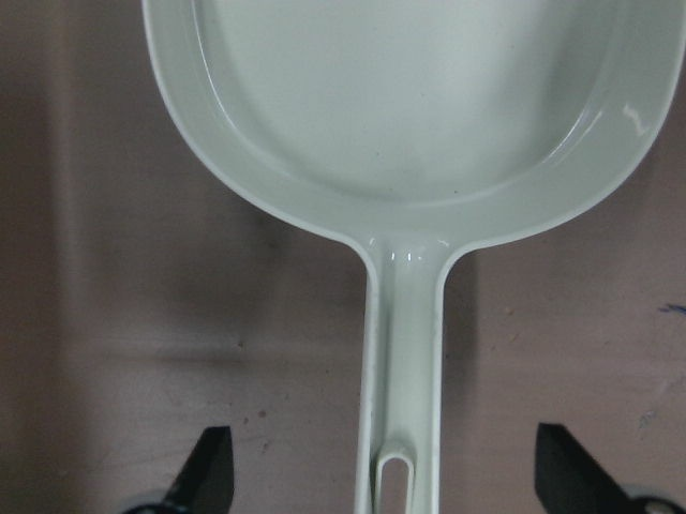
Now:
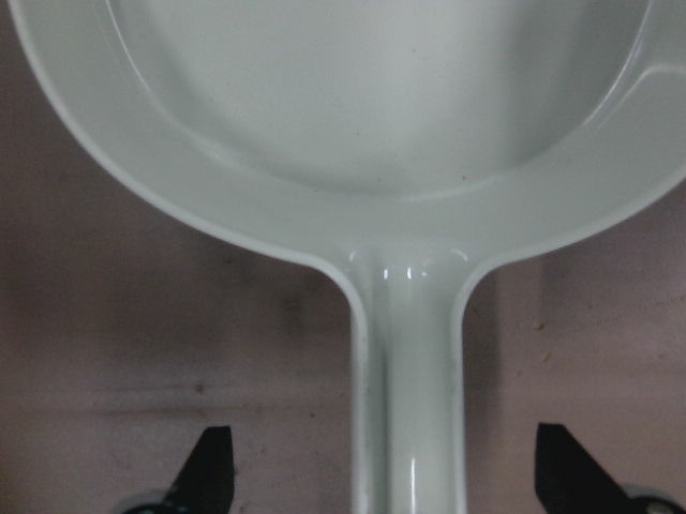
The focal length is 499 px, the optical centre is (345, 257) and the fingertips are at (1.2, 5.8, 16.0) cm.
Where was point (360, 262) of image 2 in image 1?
[376, 246]
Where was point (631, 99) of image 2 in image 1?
[585, 138]
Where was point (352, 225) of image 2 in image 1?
[369, 221]
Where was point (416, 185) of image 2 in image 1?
[418, 196]
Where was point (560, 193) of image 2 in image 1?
[523, 206]
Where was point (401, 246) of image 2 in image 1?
[404, 237]
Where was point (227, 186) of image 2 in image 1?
[279, 187]
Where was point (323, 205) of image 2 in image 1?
[348, 206]
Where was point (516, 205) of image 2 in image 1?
[491, 213]
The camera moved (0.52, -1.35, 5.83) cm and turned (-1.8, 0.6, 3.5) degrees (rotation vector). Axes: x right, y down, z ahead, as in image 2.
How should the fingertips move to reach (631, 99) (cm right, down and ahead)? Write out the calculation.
In image 1: (585, 138)
Lens distortion: small
Without the rotation = (585, 138) rotated by (1.8, -0.6, -3.5) degrees = (572, 108)
Disparity in x = 572 - 631 = -59 px
Pixels from centre = 572 - 345 = 227 px
Depth = (focal length · move right - pixels from centre · move ahead) / disparity = (499 · 0.52 - 227 · 5.83) / (-59) = (259.48 - 1323.41) / (-59) = -1063.93 / (-59) = 18.0 cm
Right of the camera = (x - centre x) · depth / focal length = (631 - 345) · 18.0 / 499 = 10.3 cm
Down from the camera = (y - centre y) · depth / focal length = (99 - 257) · 18.0 / 499 = -5.7 cm
From the fingertips = (right, down, depth) - fingertips = (10.3, -5.7, 18.0) - (1.2, 5.8, 16.0) = (9.1, -11.5, 2.0) cm
Between the fingers? no
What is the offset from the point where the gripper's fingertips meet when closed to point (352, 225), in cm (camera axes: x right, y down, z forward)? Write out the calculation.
In image 1: (369, 221)
Lens distortion: small
Without the rotation = (369, 221) rotated by (1.8, -0.6, -3.5) degrees = (361, 204)
Disparity in y = 204 - 225 = -21 px
Pixels from centre = 204 - 257 = -53 px
Depth = (focal length · move down - pixels from centre · move ahead) / disparity = (499 · (-1.35) - (-53) · 5.83) / (-21) = (-673.65 - (-308.99)) / (-21) = -364.66 / (-21) = 17.4 cm
Right of the camera = (x - centre x) · depth / focal length = (352 - 345) · 17.4 / 499 = 0.2 cm
Down from the camera = (y - centre y) · depth / focal length = (225 - 257) · 17.4 / 499 = -1.1 cm
From the fingertips = (right, down, depth) - fingertips = (0.2, -1.1, 17.4) - (1.2, 5.8, 16.0) = (-1.0, -6.9, 1.4) cm
Between the fingers? no
